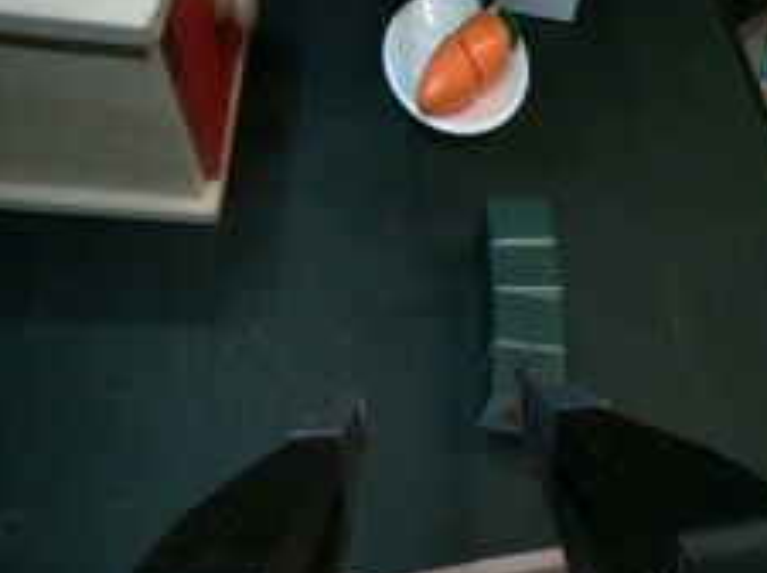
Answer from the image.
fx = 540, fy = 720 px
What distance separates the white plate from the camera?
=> 373 mm
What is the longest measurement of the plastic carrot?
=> 83 mm
